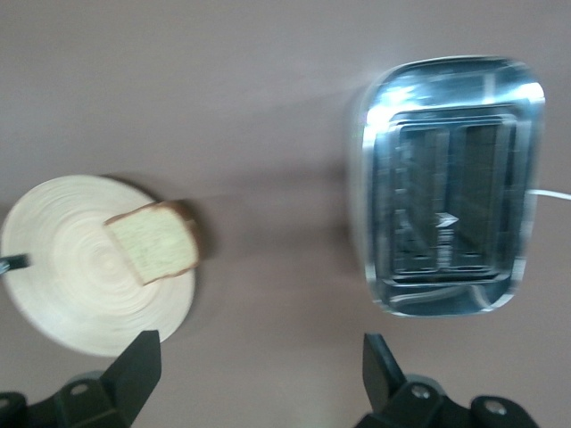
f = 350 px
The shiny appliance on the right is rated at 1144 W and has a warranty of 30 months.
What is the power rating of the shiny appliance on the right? 1144 W
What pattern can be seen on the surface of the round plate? It has faint concentric rings.
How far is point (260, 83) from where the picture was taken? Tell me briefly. Somewhere near 48.0 cm.
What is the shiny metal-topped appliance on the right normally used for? toasting bread
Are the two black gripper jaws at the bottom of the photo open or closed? open
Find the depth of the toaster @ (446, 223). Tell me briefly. Estimated at 32.9 cm.
